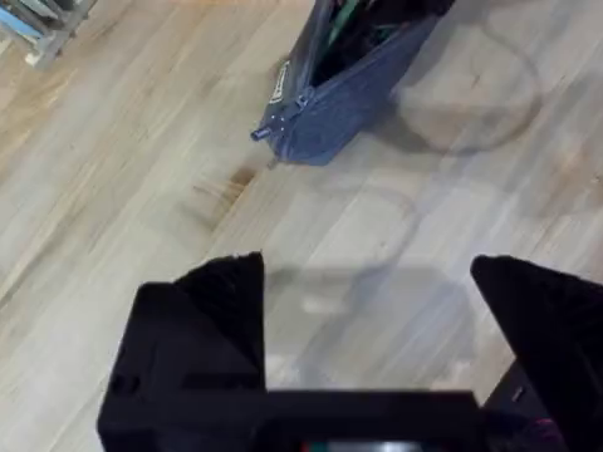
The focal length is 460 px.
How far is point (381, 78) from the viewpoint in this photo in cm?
41.5

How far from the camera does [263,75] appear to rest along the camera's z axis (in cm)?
46.6

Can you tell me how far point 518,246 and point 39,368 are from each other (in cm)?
46.8

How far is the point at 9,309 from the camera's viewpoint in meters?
0.442

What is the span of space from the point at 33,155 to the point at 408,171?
0.387m

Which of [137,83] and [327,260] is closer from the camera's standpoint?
[327,260]

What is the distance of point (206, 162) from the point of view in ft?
1.493

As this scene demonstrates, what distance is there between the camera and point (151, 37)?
0.479 m

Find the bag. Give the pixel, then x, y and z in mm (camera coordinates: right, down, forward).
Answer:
(351, 93), at (41, -111, 390)

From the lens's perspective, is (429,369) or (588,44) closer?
(429,369)

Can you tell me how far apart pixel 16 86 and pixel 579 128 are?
0.570 metres

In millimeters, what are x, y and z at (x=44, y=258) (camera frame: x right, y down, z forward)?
(-262, 33, 448)

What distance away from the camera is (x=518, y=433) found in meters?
0.391

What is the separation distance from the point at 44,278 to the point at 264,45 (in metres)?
0.327

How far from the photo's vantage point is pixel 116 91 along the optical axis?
0.472 m

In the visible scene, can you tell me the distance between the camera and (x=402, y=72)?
17.15 inches

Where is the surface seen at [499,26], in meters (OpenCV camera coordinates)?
(0.190, -0.192, 0.461)

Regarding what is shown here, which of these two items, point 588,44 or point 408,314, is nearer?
point 408,314
